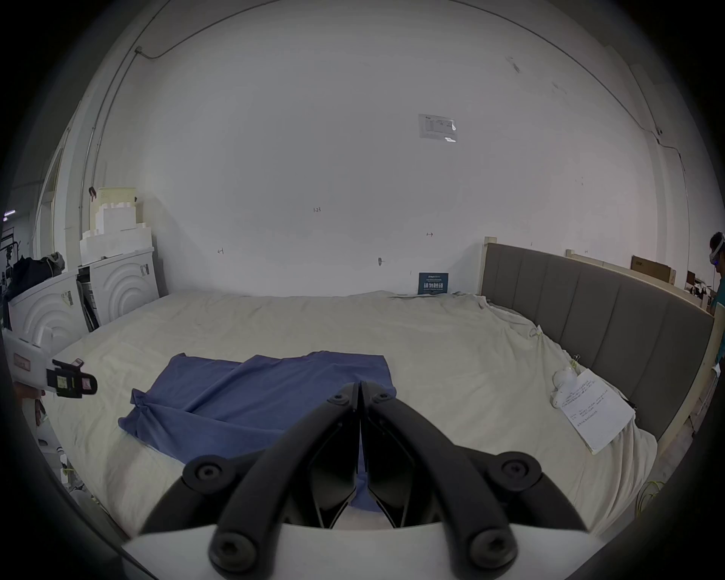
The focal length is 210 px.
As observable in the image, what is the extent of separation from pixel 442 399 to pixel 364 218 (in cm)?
94.9

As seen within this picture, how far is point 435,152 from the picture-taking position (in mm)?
994

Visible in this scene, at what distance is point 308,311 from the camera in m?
0.915

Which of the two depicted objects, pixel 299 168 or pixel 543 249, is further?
pixel 543 249

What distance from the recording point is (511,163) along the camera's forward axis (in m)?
0.980

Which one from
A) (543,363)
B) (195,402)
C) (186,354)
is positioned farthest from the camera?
(186,354)

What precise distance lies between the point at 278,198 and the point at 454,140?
1059mm

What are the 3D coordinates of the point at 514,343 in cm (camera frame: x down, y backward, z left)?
(17.0, -56.6, -48.5)

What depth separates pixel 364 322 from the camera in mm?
802

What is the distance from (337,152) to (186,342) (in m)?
1.134

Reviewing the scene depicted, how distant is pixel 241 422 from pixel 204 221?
4.253 ft

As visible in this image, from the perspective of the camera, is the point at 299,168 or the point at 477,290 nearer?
the point at 299,168

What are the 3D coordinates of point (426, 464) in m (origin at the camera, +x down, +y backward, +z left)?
(0.050, -0.046, -0.018)

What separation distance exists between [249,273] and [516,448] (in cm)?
140.6

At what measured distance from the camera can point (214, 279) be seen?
119.8 cm

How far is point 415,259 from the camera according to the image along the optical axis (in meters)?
1.164

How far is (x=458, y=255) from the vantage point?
3.794 ft

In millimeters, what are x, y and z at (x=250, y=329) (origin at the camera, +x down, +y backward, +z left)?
(145, -727, 420)

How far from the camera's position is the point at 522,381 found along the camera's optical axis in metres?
0.413

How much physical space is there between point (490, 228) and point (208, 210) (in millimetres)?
1753

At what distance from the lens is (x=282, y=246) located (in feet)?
3.758

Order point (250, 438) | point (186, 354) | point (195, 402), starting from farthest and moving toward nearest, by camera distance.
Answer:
point (186, 354)
point (195, 402)
point (250, 438)

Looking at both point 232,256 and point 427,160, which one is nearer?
point 427,160
